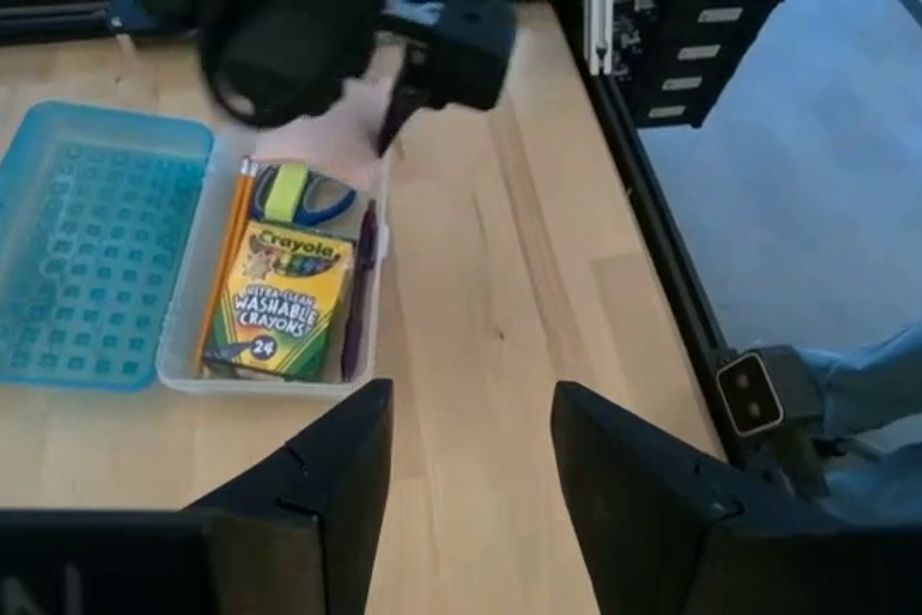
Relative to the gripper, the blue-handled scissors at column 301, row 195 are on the left.
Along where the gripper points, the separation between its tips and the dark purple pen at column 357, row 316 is 25.3 cm.
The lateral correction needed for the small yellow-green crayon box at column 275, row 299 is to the left.
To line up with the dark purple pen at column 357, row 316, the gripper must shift left.
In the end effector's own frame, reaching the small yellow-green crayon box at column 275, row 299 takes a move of 10.5 cm to the left, 5.6 cm down and 23.4 cm forward.
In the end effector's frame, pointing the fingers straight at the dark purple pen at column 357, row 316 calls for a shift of 5.6 cm to the left and 7.4 cm down.
